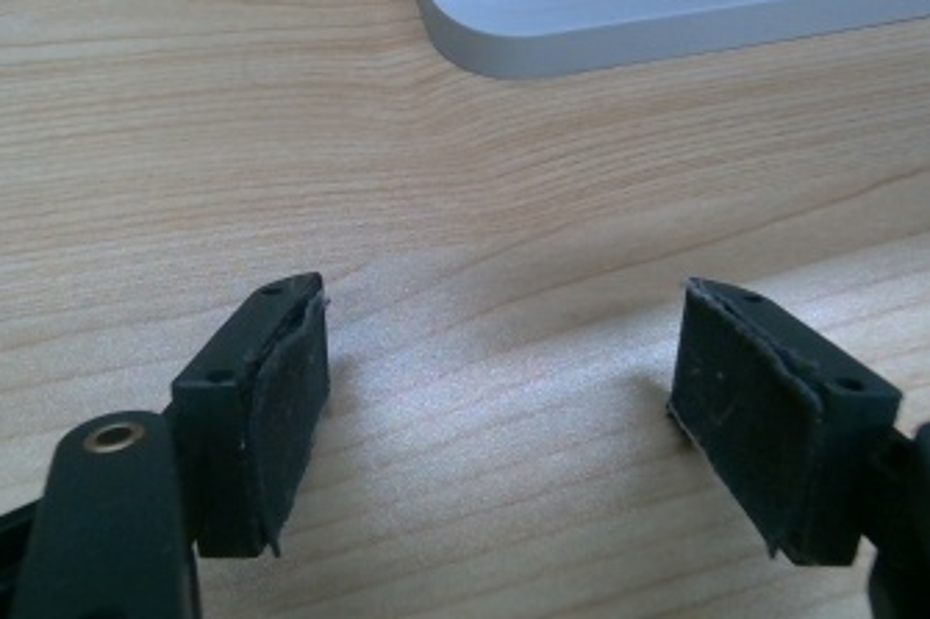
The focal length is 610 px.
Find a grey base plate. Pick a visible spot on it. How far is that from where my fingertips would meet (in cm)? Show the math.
Where the fingertips would meet: pixel (495, 326), depth ≈ 11.4 cm
Grey base plate: pixel (531, 15), depth ≈ 14.4 cm
Ahead = object depth - fingertip depth = 14.4 - 11.4 = 3.0 cm
Right of the fingertips ≈ 1.1 cm
Down from the fingertips ≈ -7.3 cm
Straight-line distance = √(ahead² + right² + down²) = √(3.0² + 1.1² + (-7.3)²) = 8.0 cm
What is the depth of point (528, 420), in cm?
10.5
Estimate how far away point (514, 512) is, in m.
0.10
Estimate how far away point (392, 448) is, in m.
0.10
